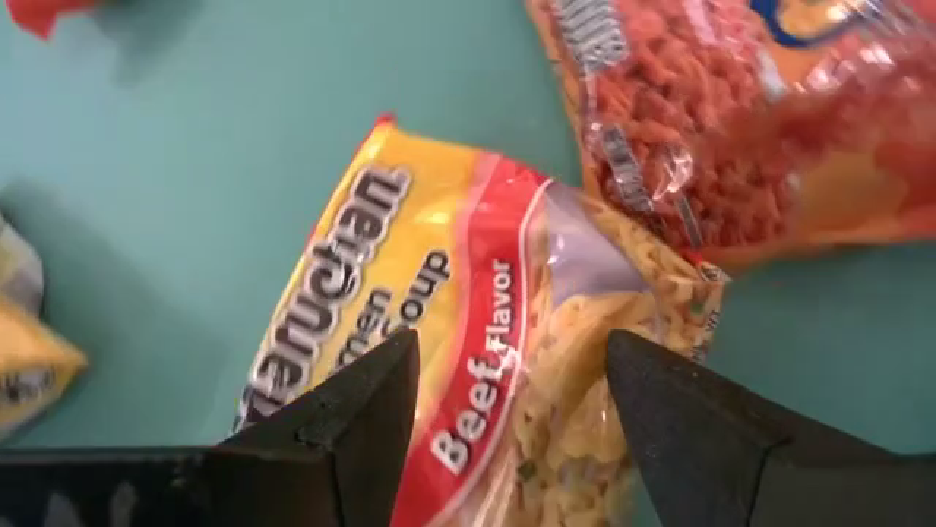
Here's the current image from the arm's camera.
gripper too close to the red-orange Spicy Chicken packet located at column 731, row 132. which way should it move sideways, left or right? left
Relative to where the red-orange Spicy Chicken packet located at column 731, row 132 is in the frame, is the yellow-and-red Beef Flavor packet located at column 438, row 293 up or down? down
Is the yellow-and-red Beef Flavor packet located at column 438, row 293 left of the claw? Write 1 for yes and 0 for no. 1
